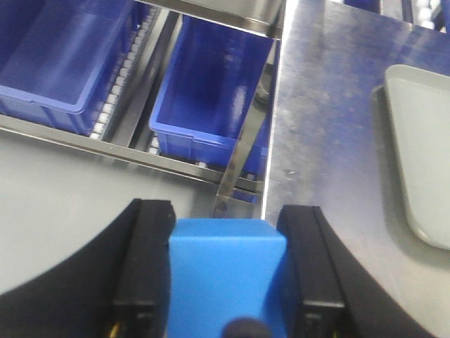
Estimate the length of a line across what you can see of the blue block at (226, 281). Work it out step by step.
Actual span ~ 3.0 cm
Endpoints: (226, 323), (228, 219)
Apparent span = sqrt((228 - 226)**2 + (323 - 219)**2) = 104 px
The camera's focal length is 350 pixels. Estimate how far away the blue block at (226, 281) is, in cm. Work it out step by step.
Distance from the camera = focal length * actual span / apparent span = 350 * 3.0 / 104 = 10.1 cm
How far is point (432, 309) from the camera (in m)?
0.280
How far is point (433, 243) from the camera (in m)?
0.300
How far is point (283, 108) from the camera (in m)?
0.380
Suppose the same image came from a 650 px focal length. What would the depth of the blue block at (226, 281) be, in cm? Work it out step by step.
Distance from the camera = focal length * actual span / apparent span = 650 * 3.0 / 104 = 18.8 cm
